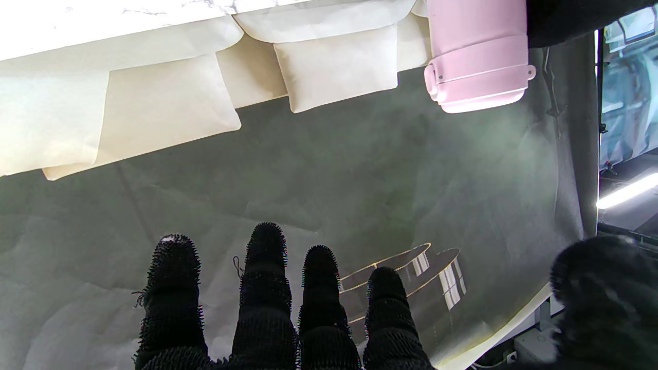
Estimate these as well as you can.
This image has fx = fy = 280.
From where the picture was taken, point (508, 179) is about 94.8 centimeters away.
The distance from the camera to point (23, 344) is 44.9 centimeters.
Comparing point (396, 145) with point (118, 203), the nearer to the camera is point (118, 203).
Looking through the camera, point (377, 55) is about 69.8 centimeters away.
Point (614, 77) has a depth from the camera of 166.1 centimeters.
